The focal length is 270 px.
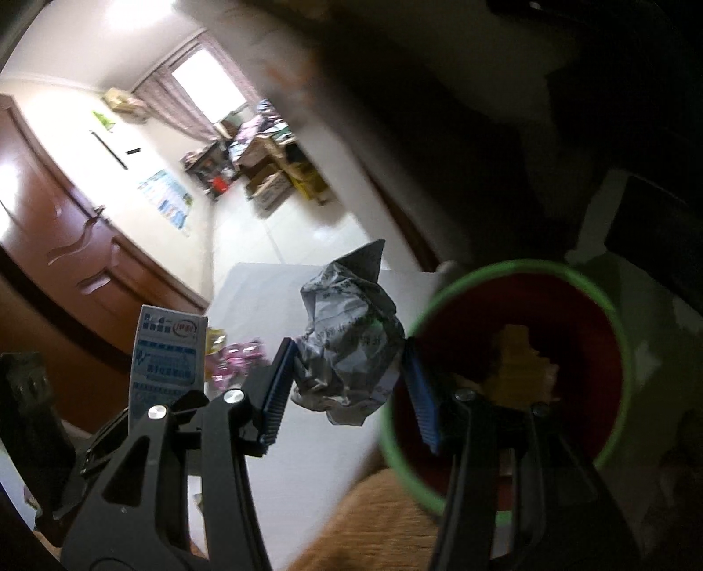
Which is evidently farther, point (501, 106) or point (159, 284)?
point (159, 284)

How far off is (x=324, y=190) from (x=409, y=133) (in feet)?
5.021

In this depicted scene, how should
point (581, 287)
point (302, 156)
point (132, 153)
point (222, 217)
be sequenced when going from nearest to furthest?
point (581, 287) → point (302, 156) → point (132, 153) → point (222, 217)

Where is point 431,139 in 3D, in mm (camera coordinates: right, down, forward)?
(89, -151, 259)

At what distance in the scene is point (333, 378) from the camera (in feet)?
0.349

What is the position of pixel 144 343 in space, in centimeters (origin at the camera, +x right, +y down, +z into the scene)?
(-14.3, 4.6, 14.4)

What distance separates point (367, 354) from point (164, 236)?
6.880 ft

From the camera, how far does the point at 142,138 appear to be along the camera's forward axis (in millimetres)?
2459

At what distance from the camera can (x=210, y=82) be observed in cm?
309.1

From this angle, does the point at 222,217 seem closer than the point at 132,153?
No

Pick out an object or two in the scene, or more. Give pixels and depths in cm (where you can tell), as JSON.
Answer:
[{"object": "crumpled paper ball", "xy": [351, 343], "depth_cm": 10.7}, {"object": "green-rimmed red bin", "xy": [614, 316]}]

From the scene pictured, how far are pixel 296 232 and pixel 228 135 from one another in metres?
3.375

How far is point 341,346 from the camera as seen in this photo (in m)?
0.106

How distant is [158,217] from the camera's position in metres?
1.737

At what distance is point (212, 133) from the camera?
3560 mm

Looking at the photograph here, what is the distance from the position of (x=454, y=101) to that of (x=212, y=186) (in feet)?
14.105

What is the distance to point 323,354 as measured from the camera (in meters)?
0.107

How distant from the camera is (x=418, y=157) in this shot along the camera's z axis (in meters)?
0.257
